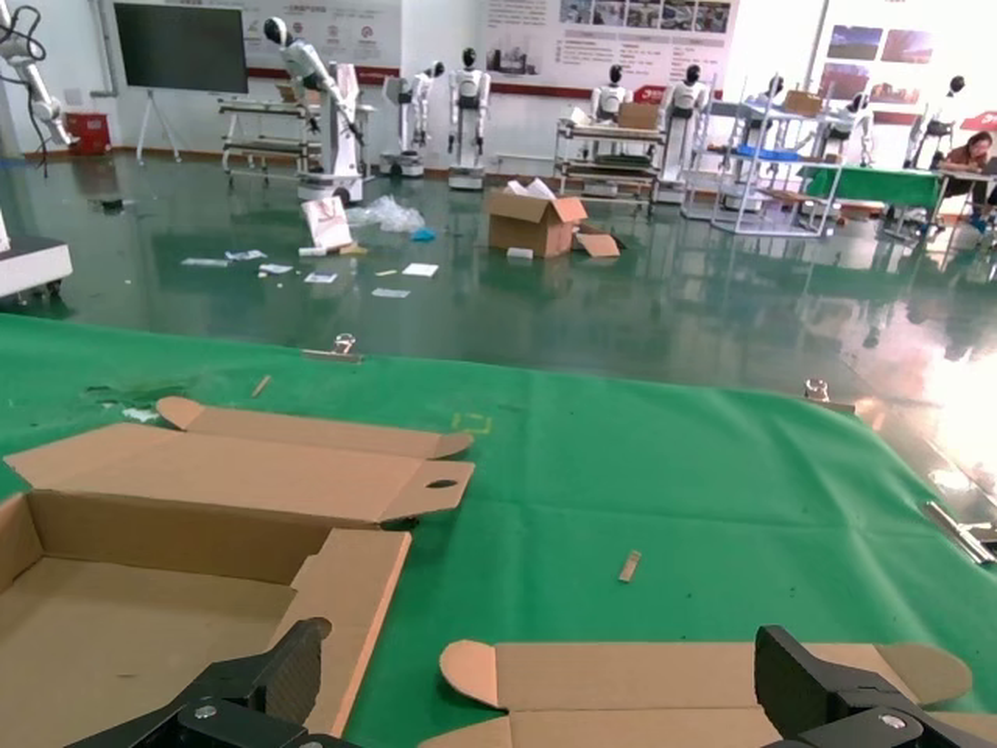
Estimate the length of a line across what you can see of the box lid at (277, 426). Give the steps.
Physical size ≈ 29.2 cm
Opposite edges: (160, 411), (463, 450)
Apparent size = √((463 − 160)² + (450 − 411)²) = 305 px
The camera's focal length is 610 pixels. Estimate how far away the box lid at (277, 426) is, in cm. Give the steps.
Depth = focal length × physical size ÷ apparent size = 610 × 29.2 ÷ 305 = 58.4 cm
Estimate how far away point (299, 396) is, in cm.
64.9
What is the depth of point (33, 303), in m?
2.724
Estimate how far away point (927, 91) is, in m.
4.887
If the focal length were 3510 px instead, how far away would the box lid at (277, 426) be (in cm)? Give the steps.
Depth = focal length × physical size ÷ apparent size = 3510 × 29.2 ÷ 305 = 336.0 cm
